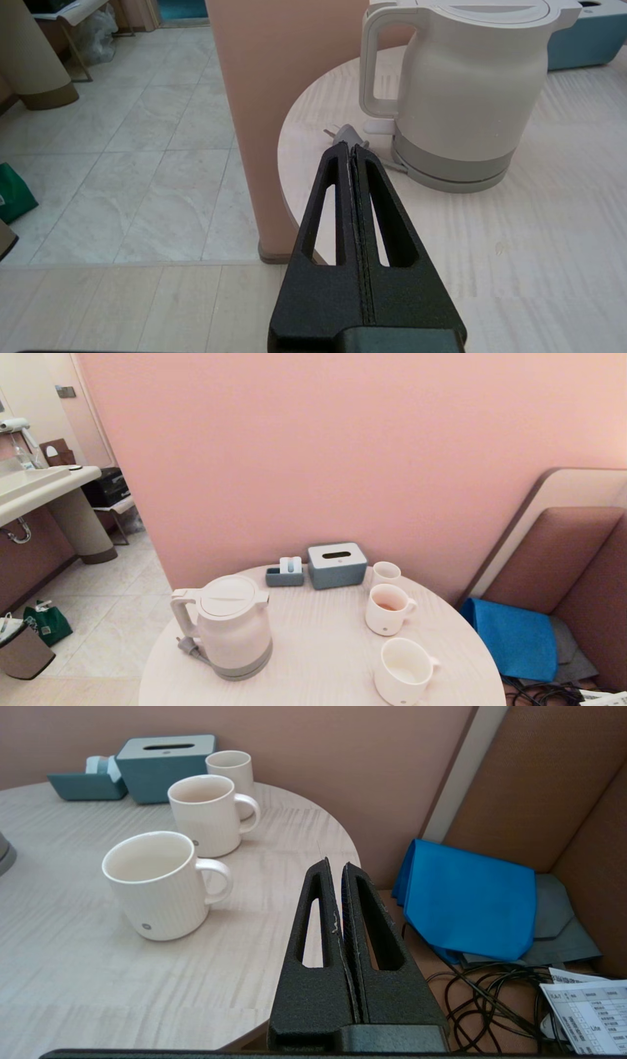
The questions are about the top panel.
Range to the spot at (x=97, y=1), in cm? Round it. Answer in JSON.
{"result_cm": 208}
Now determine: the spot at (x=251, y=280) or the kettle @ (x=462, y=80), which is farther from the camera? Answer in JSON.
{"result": "spot at (x=251, y=280)"}
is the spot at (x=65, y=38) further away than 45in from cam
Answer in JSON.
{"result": true}
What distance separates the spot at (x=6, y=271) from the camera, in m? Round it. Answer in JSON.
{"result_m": 1.25}
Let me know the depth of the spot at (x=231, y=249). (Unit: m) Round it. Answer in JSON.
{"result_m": 1.26}
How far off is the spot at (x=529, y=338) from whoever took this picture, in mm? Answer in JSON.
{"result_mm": 288}
